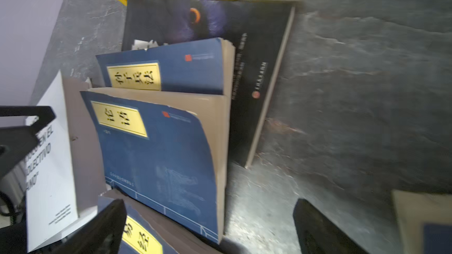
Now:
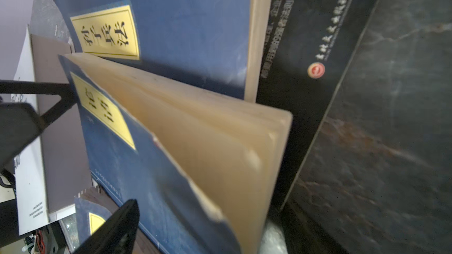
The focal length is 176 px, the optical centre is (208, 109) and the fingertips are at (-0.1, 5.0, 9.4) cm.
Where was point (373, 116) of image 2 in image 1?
[283, 114]
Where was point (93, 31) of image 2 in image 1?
[126, 75]
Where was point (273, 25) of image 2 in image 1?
[235, 74]
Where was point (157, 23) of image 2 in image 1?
[175, 73]
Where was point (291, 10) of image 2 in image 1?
[243, 67]
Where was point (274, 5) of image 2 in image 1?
[235, 64]
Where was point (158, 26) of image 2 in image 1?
[175, 75]
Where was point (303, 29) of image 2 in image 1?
[249, 76]
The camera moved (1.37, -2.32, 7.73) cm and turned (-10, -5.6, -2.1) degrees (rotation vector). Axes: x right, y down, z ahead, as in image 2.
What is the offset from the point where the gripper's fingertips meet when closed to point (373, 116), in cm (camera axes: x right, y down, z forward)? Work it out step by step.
Same point in image 1: (283, 114)
Lens distortion: small
Corrected for the turn = (283, 114) rotated by (10, 5.6, 2.1) degrees = (305, 86)
Disparity in x = 305 - 373 = -68 px
Pixels from centre = 305 - 208 = 97 px
Depth = (focal length × move right - pixels from centre × move ahead) / disparity = (176 × 1.37 - 97 × 7.73) / (-68) = (241.12 - 749.81) / (-68) = -508.69 / (-68) = 7.5 cm
Right of the camera = (x - centre x) × depth / focal length = (373 - 208) × 7.5 / 176 = 7.0 cm
Down from the camera = (y - centre y) × depth / focal length = (116 - 109) × 7.5 / 176 = 0.3 cm
Offset = (right, down, depth) - fingertips = (7.0, 0.3, 7.5) - (-0.1, 5.0, 9.4) = (7.1, -4.7, -1.9) cm
Would the fingertips close on that exact spot? no
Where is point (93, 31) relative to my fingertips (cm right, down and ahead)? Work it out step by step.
Same point in image 1: (126, 75)
Lens distortion: small
Corrected for the turn = (126, 75) rotated by (10, 5.6, 2.1) degrees = (144, 41)
Disparity in x = 144 - 93 = 51 px
Pixels from centre = 144 - 208 = -64 px
Depth = (focal length × move right - pixels from centre × move ahead) / disparity = (176 × 1.37 - (-64) × 7.73) / 51 = (241.12 - (-494.72)) / 51 = 735.84 / 51 = 14.4 cm
Right of the camera ≈ -9.4 cm
Down from the camera ≈ -6.0 cm
Offset = (right, down, depth) - fingertips = (-9.4, -6.0, 14.4) - (-0.1, 5.0, 9.4) = (-9.3, -11.0, 5.0) cm
Would the fingertips close on that exact spot? no
